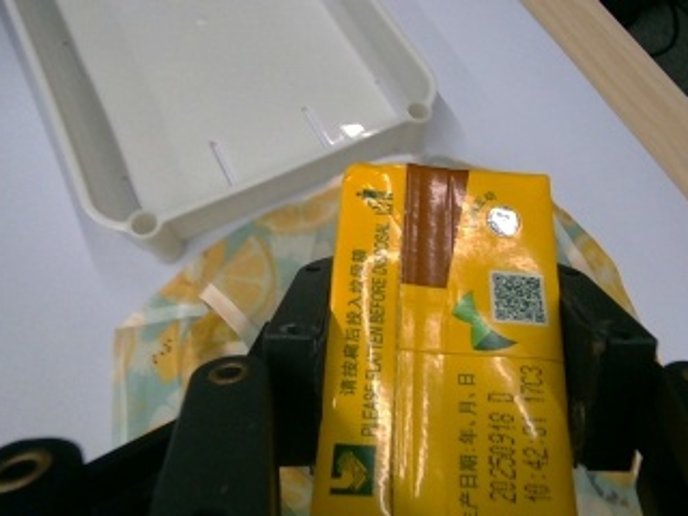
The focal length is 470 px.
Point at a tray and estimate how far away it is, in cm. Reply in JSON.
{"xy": [216, 99], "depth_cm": 30.6}
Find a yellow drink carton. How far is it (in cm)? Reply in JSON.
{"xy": [443, 437], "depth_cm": 7.4}
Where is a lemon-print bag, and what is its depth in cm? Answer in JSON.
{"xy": [203, 317], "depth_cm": 19.9}
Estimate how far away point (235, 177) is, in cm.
28.5
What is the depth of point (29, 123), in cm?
29.1
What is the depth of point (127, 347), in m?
0.231
